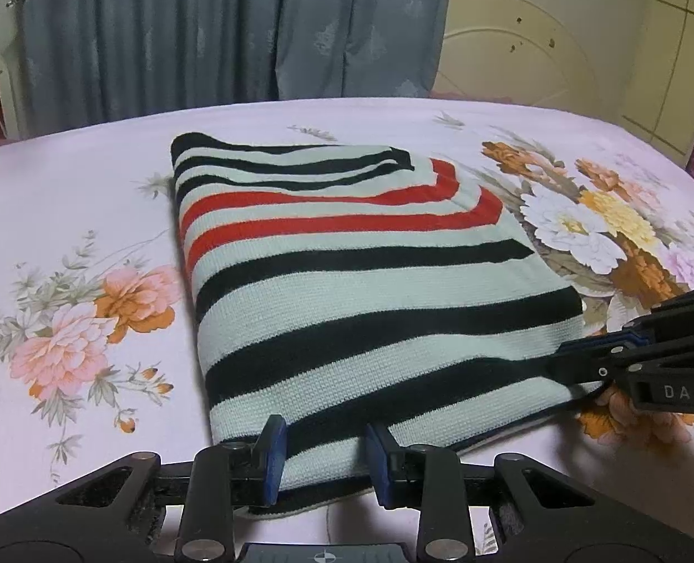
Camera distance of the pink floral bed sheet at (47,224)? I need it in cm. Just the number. 27.1
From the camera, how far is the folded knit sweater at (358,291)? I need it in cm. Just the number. 19.6
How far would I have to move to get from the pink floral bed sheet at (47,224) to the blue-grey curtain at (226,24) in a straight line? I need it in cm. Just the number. 137.5
